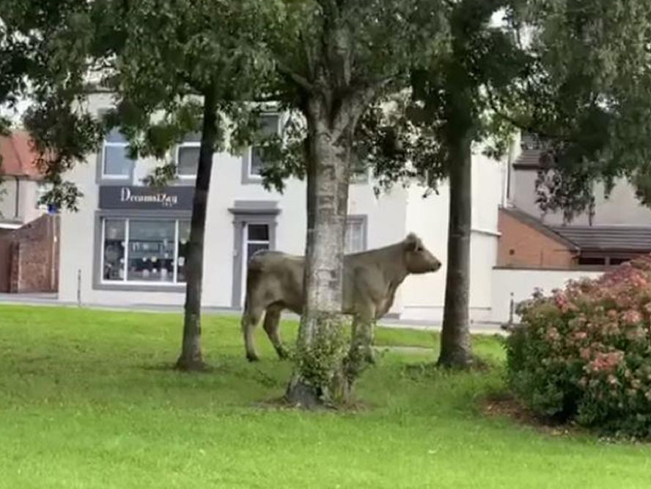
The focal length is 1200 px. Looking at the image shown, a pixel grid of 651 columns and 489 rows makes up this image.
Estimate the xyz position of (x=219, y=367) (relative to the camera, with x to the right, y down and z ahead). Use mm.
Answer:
(-1687, 1956, 19110)

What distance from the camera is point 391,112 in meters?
21.1

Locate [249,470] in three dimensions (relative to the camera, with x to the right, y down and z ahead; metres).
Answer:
(-0.64, 1.89, 10.08)

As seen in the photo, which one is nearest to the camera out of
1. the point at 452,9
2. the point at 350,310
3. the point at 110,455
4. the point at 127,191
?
the point at 110,455

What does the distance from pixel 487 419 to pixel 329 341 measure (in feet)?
6.79

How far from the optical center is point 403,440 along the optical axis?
11924 mm

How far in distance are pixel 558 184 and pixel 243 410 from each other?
8.59 m

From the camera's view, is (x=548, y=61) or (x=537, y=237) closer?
(x=548, y=61)

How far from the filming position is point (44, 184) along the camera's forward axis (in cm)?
2547

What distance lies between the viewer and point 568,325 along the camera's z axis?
1366 centimetres

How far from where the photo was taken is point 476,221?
4268cm

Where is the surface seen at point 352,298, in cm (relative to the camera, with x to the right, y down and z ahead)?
(44, 86, 1925)

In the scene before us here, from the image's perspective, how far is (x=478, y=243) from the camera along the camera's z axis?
4264cm

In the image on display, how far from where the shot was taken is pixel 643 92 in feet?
48.1

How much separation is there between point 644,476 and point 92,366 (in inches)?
415

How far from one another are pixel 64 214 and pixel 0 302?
729cm

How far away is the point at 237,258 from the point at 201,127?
21.6 m

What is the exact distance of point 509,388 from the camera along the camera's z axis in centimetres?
1531

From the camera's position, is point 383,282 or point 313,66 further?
point 383,282

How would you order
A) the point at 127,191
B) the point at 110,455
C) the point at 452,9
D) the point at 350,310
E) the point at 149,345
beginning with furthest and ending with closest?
the point at 127,191, the point at 149,345, the point at 350,310, the point at 452,9, the point at 110,455

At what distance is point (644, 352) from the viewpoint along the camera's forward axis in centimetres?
1279

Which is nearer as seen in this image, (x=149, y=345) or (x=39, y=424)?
(x=39, y=424)

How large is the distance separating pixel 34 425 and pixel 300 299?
7.93 meters
